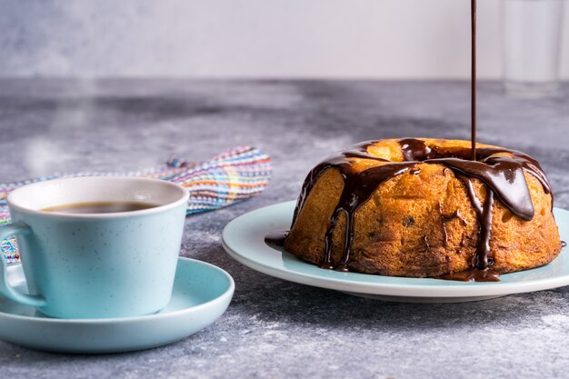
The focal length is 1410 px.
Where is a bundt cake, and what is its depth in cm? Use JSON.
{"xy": [425, 212], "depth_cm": 90.1}
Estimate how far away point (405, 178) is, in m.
0.91
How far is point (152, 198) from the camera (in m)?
0.87
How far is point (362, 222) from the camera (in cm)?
91.1
